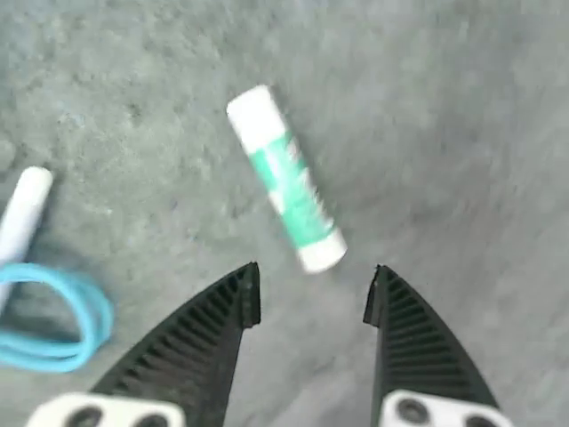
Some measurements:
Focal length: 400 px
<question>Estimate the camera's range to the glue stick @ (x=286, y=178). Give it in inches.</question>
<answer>~6.9 inches</answer>
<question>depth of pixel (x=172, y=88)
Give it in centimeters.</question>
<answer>~18.1 centimeters</answer>
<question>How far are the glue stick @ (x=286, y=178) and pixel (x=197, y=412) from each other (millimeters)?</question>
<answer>~115 millimeters</answer>
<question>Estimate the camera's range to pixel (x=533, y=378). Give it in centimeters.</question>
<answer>~22.0 centimeters</answer>
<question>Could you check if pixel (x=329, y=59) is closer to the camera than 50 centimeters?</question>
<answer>yes</answer>
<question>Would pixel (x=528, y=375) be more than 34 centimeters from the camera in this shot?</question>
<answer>no</answer>
